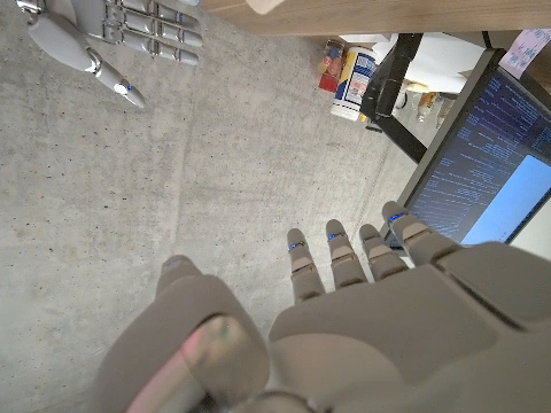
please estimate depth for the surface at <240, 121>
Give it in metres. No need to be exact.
Close to 0.97 m.
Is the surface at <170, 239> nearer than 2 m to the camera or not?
yes
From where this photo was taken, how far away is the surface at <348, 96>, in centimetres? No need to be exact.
It's roughly 93 cm from the lens.
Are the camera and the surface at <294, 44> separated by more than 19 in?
yes
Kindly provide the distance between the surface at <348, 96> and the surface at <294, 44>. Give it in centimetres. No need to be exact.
Approximately 27 cm.
